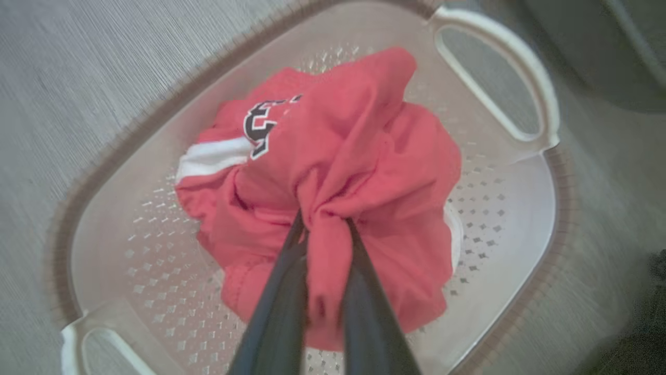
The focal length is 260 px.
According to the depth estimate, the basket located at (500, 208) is 0.200 m from the camera.
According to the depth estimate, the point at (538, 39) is 0.287 m from the camera.
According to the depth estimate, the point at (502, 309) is 0.166 m from the camera.
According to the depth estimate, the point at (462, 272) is 0.213 m from the camera.
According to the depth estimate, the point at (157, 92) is 0.308 m from the camera.
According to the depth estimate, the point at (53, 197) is 0.284 m from the camera.
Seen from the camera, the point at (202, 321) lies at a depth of 0.219 m.
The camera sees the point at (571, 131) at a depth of 0.349 m.
